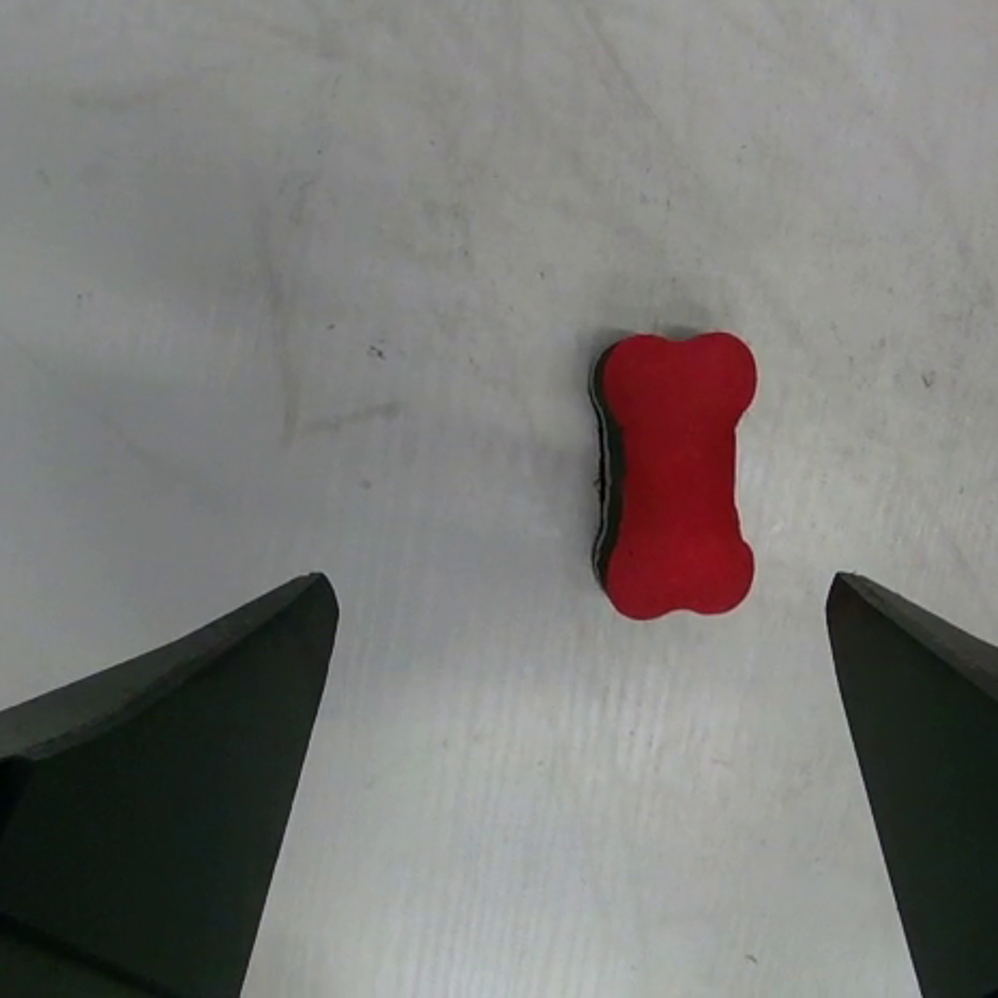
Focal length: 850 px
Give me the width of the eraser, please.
1.4 inches
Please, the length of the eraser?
2.7 inches
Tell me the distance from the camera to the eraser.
8.3 inches
